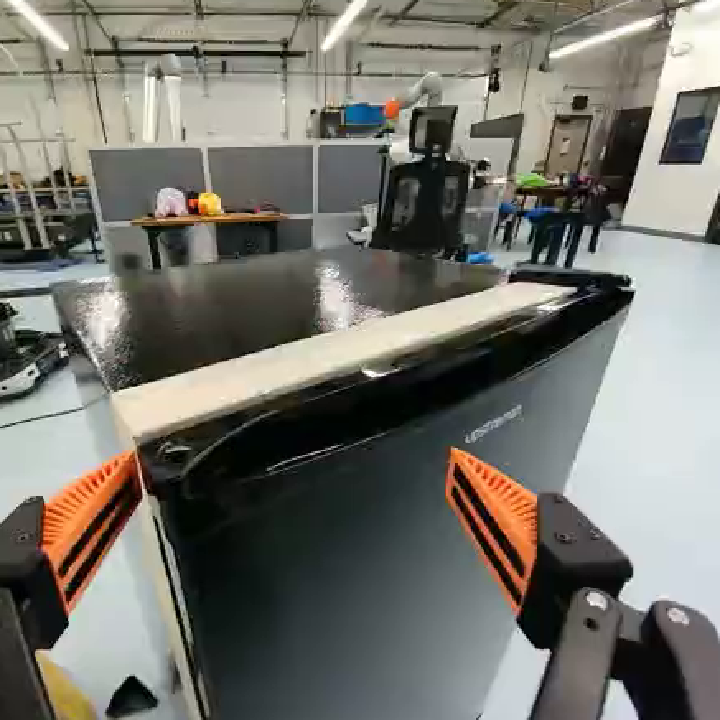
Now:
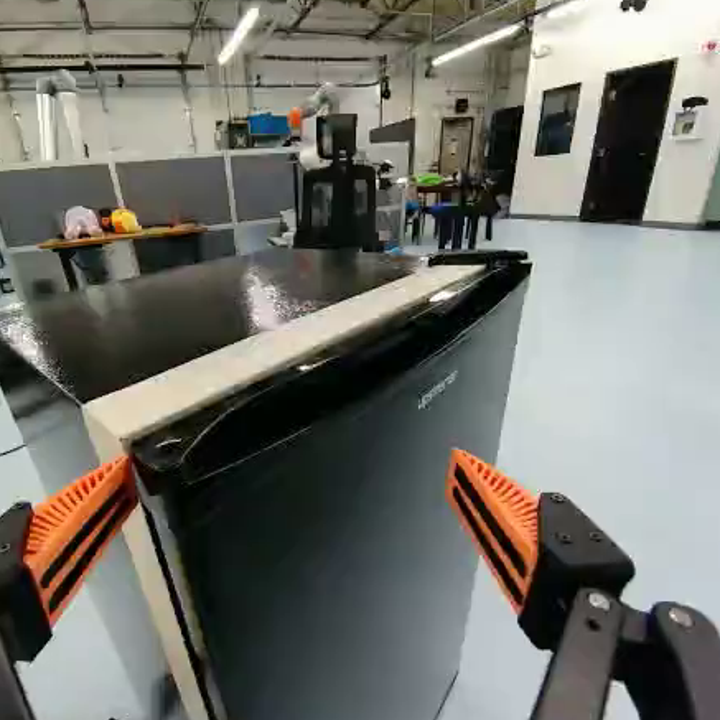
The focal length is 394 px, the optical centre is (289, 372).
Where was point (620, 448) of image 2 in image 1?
[714, 508]
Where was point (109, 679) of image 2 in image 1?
[134, 637]
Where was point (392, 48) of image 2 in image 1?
[508, 38]
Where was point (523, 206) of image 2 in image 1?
[638, 218]
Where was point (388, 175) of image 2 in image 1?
[484, 174]
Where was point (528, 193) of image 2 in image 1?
[645, 204]
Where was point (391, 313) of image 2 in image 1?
[452, 334]
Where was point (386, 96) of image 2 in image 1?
[494, 89]
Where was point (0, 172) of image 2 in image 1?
[104, 150]
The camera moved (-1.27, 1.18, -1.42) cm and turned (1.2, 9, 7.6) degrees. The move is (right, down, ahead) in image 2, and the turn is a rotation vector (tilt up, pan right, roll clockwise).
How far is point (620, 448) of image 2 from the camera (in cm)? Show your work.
Same point in image 1: (714, 508)
Lens distortion: too large to triangulate
Depth ≈ 130.5 cm
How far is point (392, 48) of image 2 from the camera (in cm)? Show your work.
Same point in image 1: (508, 38)
Lens distortion: too large to triangulate
Depth ≈ 694.2 cm
